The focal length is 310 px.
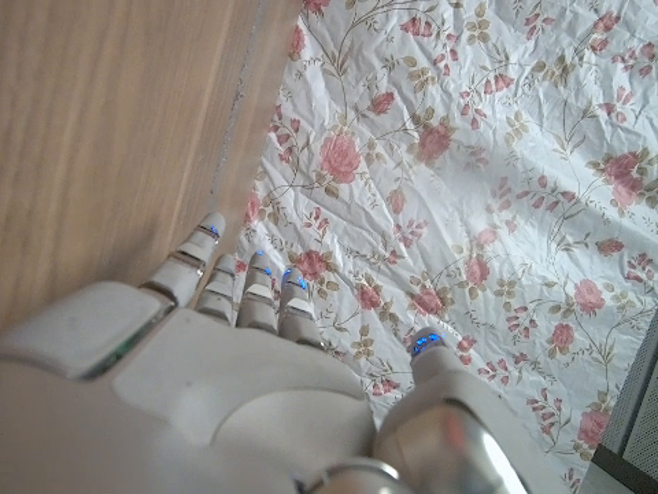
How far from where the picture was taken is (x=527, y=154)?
0.616 metres

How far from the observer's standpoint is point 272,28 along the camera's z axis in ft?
1.204

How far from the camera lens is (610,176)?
648mm

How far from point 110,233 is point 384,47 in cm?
56.9

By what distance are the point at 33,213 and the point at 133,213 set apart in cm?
6.6

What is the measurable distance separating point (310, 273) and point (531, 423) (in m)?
0.535

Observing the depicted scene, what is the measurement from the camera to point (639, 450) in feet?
3.975

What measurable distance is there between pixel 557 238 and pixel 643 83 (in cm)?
27.2

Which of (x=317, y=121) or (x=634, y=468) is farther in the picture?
(x=634, y=468)

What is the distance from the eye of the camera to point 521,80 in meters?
0.606

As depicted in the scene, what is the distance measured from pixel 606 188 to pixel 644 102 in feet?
0.463

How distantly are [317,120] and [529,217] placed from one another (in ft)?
1.439

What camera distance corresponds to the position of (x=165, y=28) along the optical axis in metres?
0.144

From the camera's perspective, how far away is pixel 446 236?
60.9cm

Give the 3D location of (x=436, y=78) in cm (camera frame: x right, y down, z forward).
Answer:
(18.5, -27.4, 58.1)

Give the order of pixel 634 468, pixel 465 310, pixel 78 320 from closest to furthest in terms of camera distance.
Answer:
pixel 78 320 < pixel 465 310 < pixel 634 468

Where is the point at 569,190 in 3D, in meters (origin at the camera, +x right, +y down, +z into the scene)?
(0.440, -0.096, 0.632)

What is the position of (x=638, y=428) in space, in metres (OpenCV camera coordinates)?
(1.096, 0.607, 1.228)

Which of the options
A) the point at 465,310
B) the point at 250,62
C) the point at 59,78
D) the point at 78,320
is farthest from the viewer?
the point at 465,310

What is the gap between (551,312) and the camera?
64.8cm

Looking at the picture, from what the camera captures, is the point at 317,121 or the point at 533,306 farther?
the point at 533,306

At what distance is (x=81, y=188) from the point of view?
11.3 centimetres

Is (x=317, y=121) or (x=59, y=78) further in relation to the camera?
(x=317, y=121)
